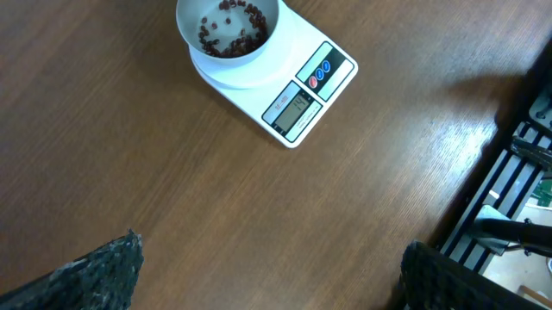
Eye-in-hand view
forward TCP travel left to the scale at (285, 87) (cm): 30.8
the scale left/right from fingers (cm; positive means right): 1.1
